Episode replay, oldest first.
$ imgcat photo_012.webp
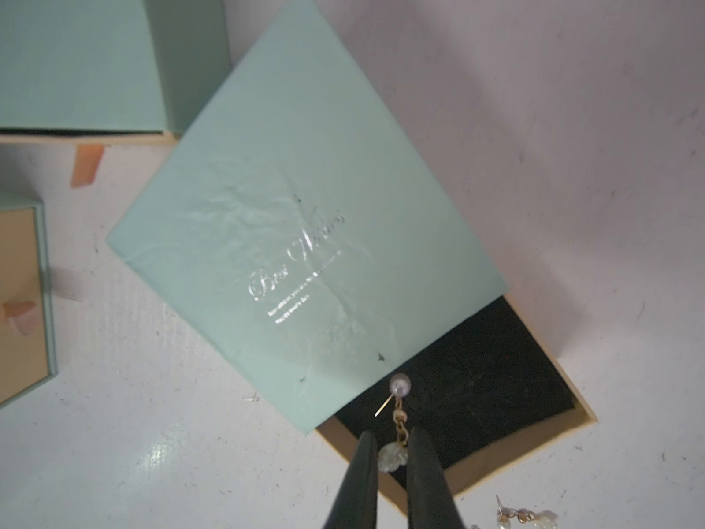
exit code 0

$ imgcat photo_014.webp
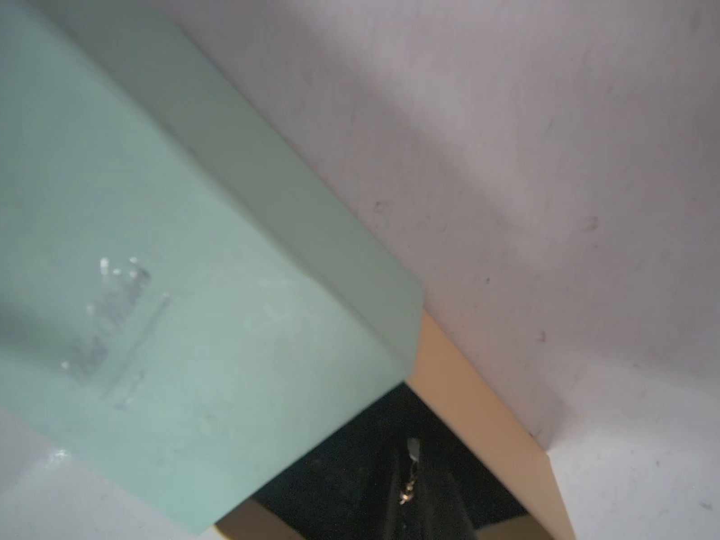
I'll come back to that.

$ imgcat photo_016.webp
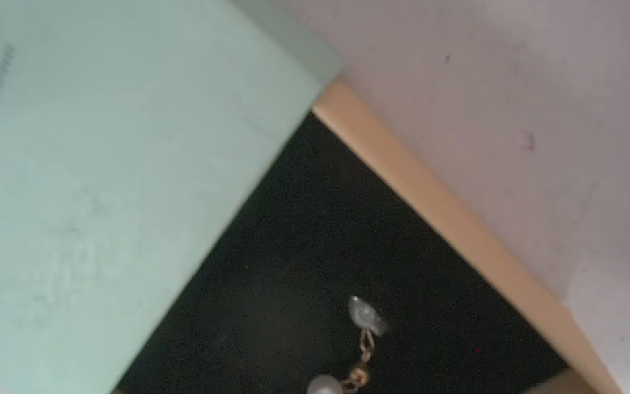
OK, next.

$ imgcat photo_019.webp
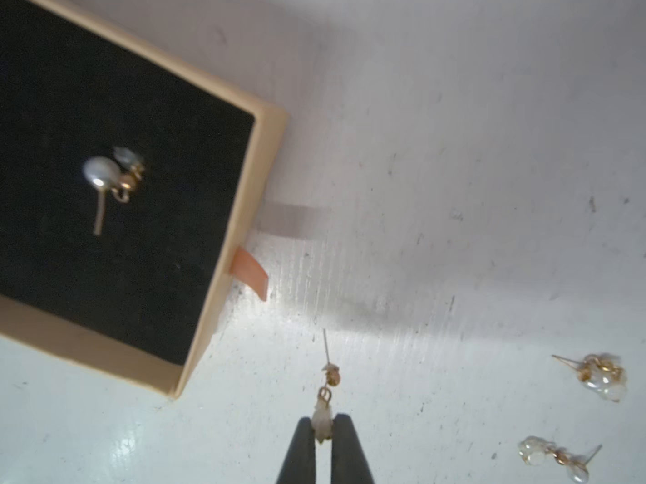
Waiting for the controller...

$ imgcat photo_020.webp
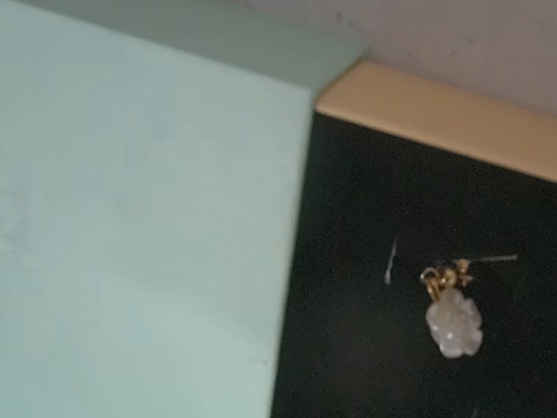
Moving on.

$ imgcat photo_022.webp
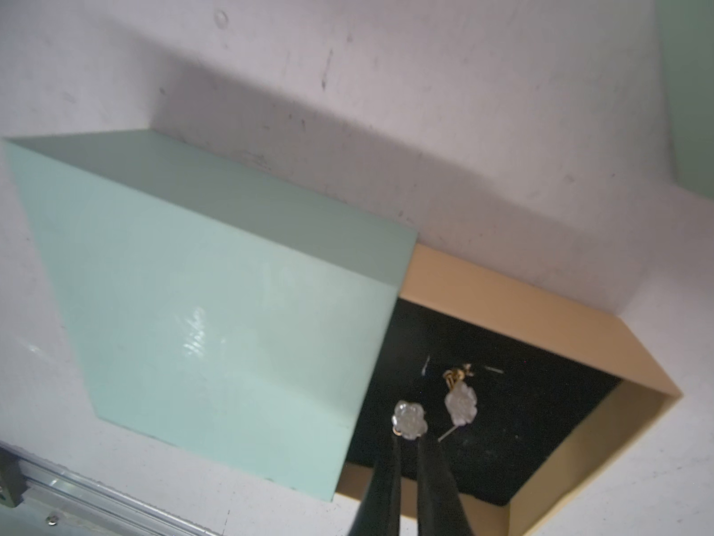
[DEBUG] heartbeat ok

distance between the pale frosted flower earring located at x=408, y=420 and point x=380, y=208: 3 inches
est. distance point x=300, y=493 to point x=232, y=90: 8 inches
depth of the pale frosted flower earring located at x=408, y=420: 4 inches
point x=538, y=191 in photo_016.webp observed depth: 4 inches
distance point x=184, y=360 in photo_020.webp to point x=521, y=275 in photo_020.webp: 3 inches
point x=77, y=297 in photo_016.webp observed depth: 3 inches
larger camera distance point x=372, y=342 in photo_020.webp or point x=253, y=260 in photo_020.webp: Point x=372, y=342 in photo_020.webp
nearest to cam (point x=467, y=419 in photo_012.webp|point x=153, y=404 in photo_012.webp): Point x=467, y=419 in photo_012.webp
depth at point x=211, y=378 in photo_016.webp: 5 inches
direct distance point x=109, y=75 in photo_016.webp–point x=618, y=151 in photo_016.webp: 4 inches
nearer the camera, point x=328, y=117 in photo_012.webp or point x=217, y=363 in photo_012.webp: Point x=328, y=117 in photo_012.webp
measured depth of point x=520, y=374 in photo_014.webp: 4 inches
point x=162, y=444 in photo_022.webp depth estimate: 7 inches
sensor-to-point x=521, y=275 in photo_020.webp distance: 4 inches
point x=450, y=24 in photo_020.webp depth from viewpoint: 4 inches
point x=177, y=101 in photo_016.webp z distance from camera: 3 inches
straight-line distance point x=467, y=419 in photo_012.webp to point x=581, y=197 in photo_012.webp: 4 inches
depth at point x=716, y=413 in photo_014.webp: 3 inches
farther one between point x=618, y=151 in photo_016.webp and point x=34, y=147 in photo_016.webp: Point x=618, y=151 in photo_016.webp
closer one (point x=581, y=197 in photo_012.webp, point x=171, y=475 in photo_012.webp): Point x=581, y=197 in photo_012.webp
